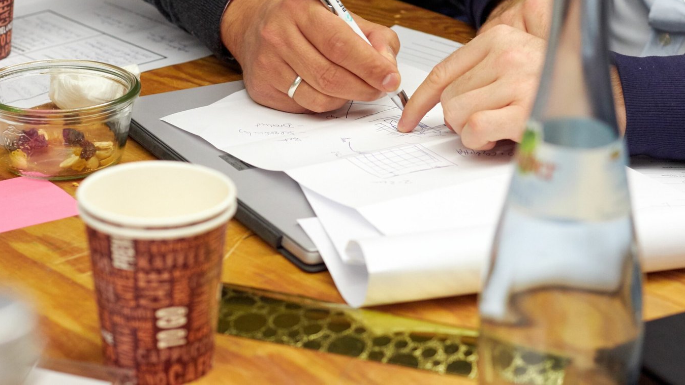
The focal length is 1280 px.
Find the depth of the white ballpoint pen at pixel (338, 9). Measure in inches. Reply in plain English.
The image puts the white ballpoint pen at pixel (338, 9) at a depth of 39.4 in.

How far into the scene is the gray laptop case at pixel (252, 182), counting from the camera (inches)? Reply in plain English.
The gray laptop case at pixel (252, 182) has a depth from the camera of 34.1 in.

